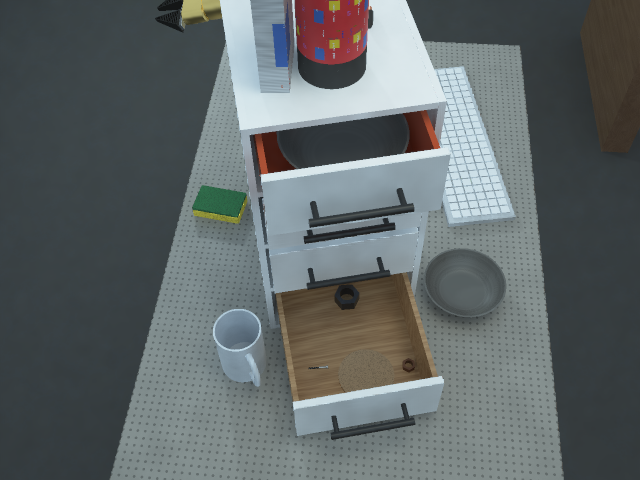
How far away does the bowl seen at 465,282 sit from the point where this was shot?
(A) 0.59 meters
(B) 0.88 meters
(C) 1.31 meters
(C) 1.31 meters
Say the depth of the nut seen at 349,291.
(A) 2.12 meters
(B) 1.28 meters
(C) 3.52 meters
(B) 1.28 meters
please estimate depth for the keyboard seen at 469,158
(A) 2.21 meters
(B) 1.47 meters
(B) 1.47 meters
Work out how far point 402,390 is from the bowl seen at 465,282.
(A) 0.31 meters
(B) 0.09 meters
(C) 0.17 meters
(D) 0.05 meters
(A) 0.31 meters
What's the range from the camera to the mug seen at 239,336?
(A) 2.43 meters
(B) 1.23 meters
(B) 1.23 meters
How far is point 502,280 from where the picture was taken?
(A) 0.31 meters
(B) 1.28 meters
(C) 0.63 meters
(B) 1.28 meters
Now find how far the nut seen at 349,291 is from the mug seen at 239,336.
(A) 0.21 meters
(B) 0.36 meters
(A) 0.21 meters
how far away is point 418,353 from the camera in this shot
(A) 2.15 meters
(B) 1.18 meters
(B) 1.18 meters
